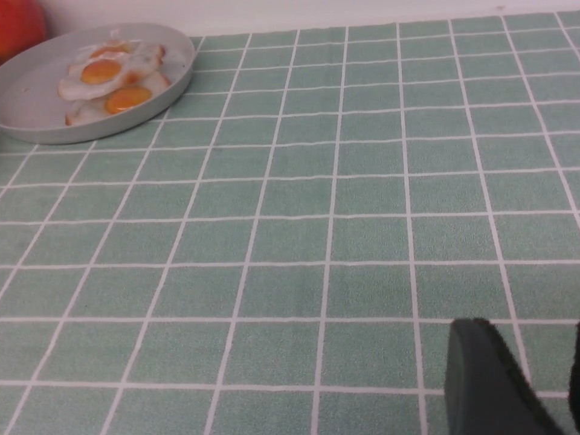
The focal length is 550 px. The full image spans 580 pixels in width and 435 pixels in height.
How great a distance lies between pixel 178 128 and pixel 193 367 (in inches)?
9.07

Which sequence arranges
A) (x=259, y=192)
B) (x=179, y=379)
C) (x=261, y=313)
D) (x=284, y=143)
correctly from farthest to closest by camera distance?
(x=284, y=143)
(x=259, y=192)
(x=261, y=313)
(x=179, y=379)

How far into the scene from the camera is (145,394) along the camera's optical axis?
271mm

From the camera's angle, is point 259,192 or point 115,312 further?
point 259,192

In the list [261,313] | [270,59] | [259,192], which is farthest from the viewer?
[270,59]

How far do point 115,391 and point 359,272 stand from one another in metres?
0.142

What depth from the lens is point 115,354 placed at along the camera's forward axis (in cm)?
29.2

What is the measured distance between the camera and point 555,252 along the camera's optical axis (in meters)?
0.302

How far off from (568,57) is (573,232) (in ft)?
0.704

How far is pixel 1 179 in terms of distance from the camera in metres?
0.429

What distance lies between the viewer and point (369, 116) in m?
0.427

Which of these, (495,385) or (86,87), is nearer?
(495,385)

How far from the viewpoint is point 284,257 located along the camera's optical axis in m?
0.328

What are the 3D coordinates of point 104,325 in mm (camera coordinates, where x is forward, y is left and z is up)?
(308, 103, -60)

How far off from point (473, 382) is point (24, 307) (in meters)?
0.304

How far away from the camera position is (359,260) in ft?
1.041

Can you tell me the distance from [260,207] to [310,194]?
35 mm

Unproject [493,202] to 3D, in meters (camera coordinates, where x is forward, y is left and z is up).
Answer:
(0.338, -0.127, 0.009)

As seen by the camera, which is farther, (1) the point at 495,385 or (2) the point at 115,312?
(2) the point at 115,312

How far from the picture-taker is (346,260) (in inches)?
12.55

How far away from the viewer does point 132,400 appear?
0.270 m

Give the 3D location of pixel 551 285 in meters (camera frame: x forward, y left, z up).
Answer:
(0.286, -0.139, -0.036)

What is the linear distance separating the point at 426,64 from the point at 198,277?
28.5 centimetres
